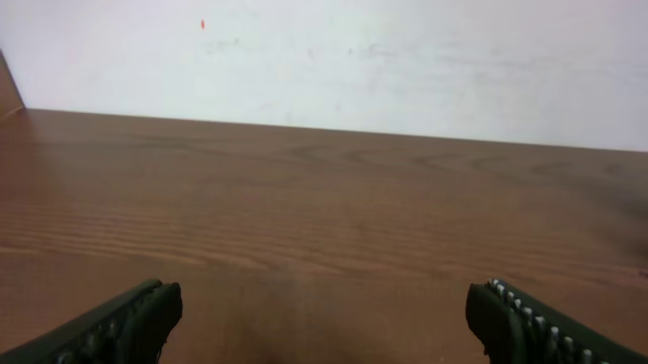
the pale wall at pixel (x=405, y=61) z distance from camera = 54.2 centimetres
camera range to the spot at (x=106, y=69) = 56.3 centimetres
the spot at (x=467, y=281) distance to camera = 32.4 centimetres
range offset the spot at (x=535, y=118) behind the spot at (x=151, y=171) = 12.9 centimetres
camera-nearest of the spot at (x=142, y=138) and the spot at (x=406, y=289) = the spot at (x=406, y=289)
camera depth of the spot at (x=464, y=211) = 42.3 centimetres
